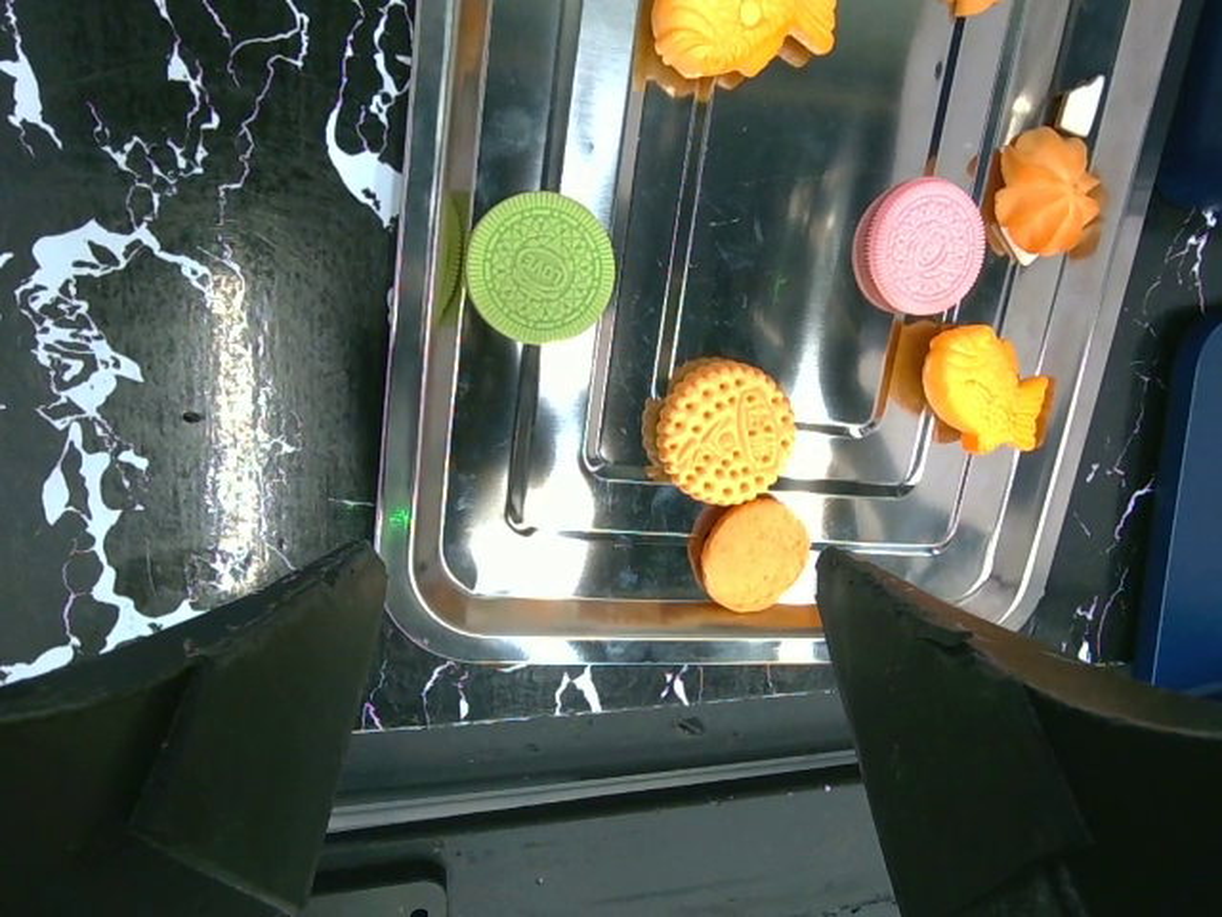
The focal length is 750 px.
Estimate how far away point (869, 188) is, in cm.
24.9
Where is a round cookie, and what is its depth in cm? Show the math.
Pixel: (728, 428)
Edge pixels: (693, 497), (757, 369)
Span in pixels = √((757 − 693)² + (497 − 369)²) = 143 px
True span ≈ 4.7 cm
Distance from the camera = focal length × true span ÷ span in pixels = 750 × 4.7 ÷ 143 = 24.7 cm
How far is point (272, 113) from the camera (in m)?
0.200
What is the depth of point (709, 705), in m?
0.304
